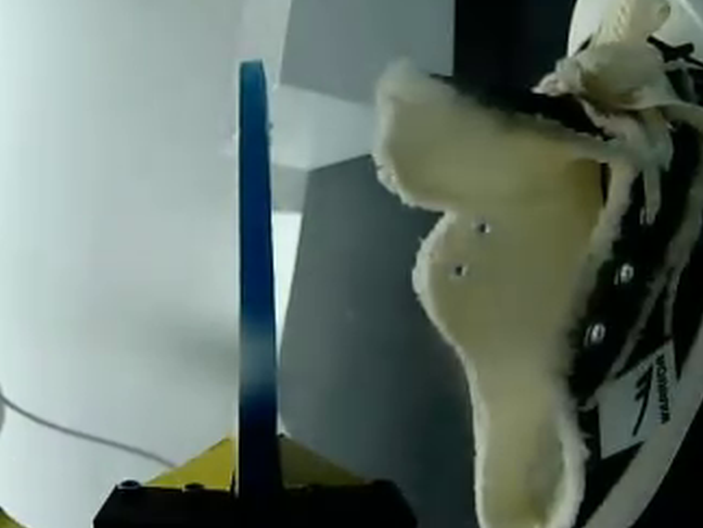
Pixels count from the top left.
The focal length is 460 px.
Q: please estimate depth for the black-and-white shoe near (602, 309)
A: The depth is 113 millimetres.
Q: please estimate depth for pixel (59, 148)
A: The depth is 1219 millimetres.
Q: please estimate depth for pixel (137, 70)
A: The depth is 1279 millimetres.
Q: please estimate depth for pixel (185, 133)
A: The depth is 1366 millimetres.
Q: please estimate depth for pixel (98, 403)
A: The depth is 1344 millimetres.
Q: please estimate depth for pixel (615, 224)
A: The depth is 109 millimetres.
